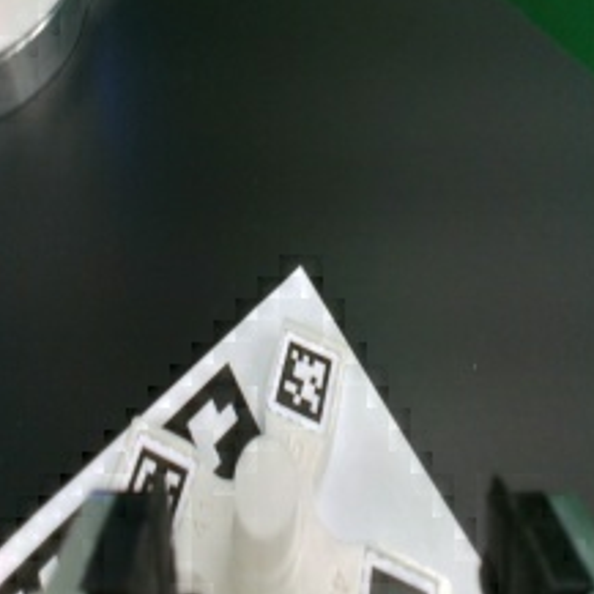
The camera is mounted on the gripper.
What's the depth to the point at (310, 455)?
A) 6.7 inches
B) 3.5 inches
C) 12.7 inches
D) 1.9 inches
A) 6.7 inches

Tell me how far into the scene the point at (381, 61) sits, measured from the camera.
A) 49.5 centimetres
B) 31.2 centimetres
B) 31.2 centimetres

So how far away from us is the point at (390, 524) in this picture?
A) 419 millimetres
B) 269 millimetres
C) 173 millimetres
C) 173 millimetres

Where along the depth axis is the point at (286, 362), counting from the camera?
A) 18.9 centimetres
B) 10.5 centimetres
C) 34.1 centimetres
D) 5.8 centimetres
A) 18.9 centimetres

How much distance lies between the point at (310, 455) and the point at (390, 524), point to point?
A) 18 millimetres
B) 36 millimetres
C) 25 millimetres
B) 36 millimetres

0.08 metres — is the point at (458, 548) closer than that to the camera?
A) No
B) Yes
A) No

